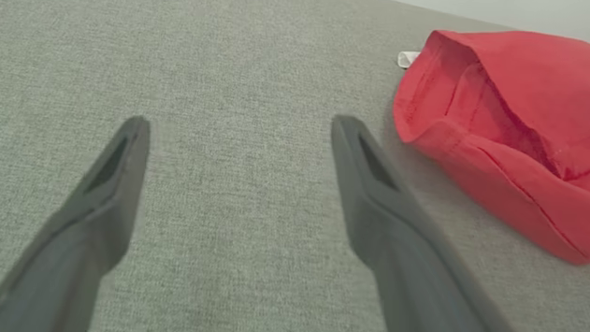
Operator: Could you estimate how far the spot at pixel (x=344, y=133) is from the camera? In millimetres, please.
Robot: roughly 105 mm
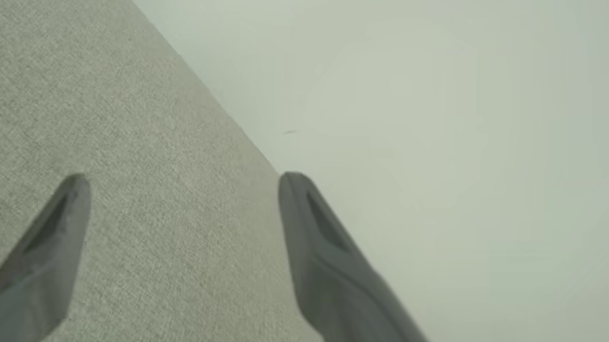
Operator: Could you estimate how far the spot at pixel (x=4, y=142) is from the camera? In millimetres, please.
Robot: roughly 185 mm
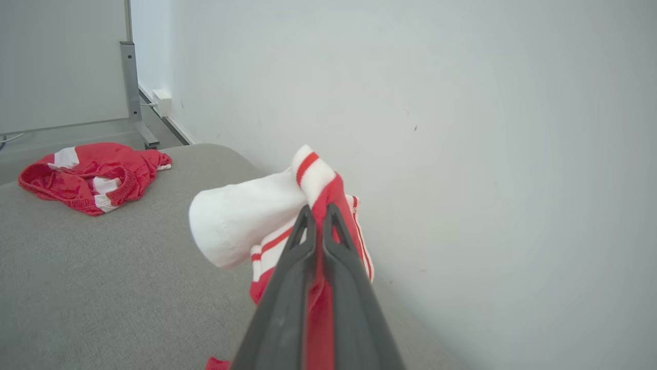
Operator: Could you estimate how far the spot at pixel (x=443, y=147) is from the camera? In millimetres, please.
Robot: roughly 455 mm
